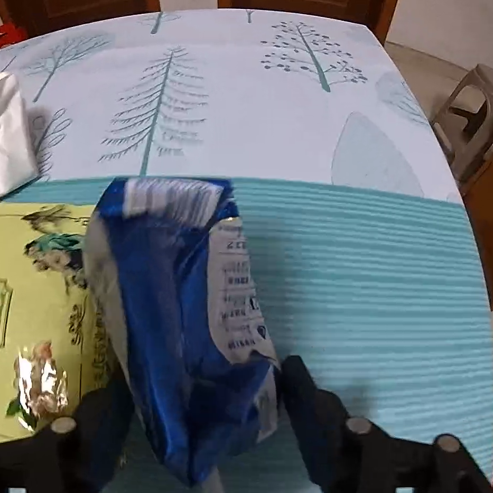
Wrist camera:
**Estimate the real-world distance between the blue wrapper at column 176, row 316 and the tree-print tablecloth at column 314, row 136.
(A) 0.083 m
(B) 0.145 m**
B

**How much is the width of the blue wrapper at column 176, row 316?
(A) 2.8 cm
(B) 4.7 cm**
B

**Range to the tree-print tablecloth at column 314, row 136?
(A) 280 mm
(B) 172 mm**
B

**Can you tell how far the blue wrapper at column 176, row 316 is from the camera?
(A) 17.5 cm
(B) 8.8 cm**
B

